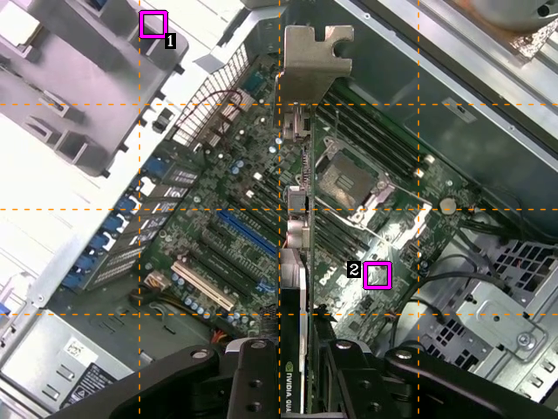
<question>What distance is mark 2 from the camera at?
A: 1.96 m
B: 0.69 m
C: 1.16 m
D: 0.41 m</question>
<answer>D</answer>
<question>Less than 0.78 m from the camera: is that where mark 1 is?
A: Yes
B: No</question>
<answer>A</answer>
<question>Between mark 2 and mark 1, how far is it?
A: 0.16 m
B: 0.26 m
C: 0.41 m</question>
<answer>C</answer>
